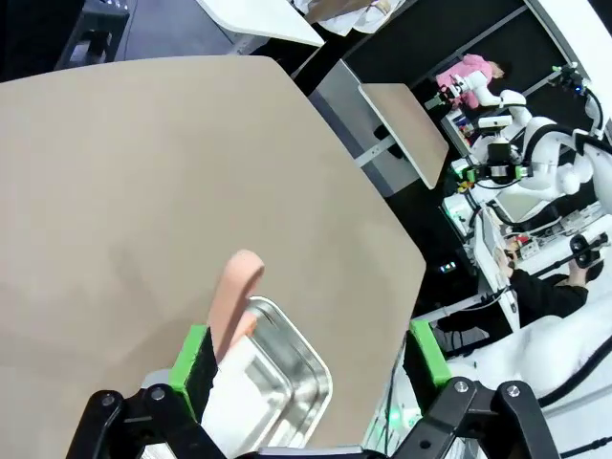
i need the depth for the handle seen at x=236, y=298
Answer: ~18.5 cm
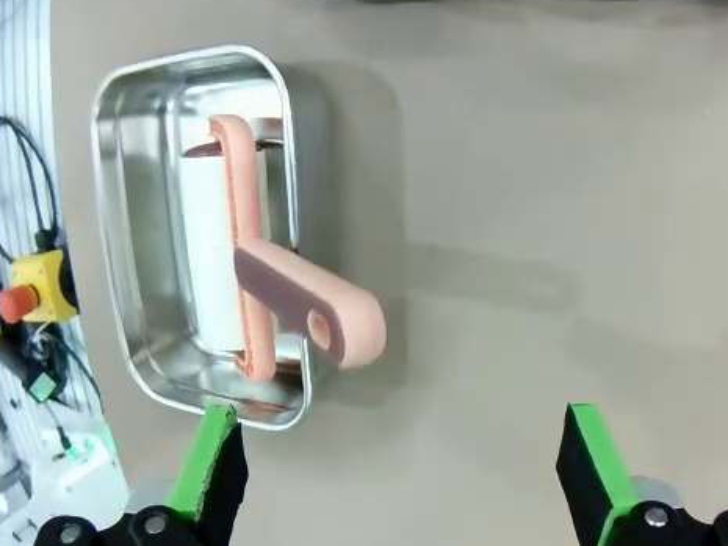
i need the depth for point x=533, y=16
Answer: ~22.8 cm
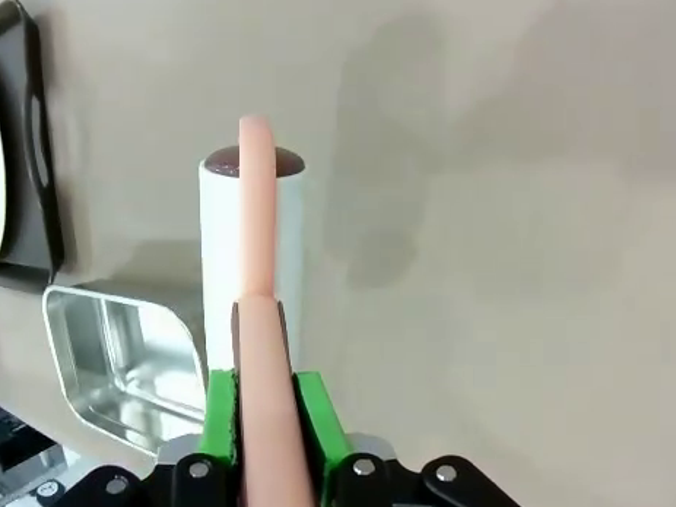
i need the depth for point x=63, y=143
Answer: ~41.9 cm
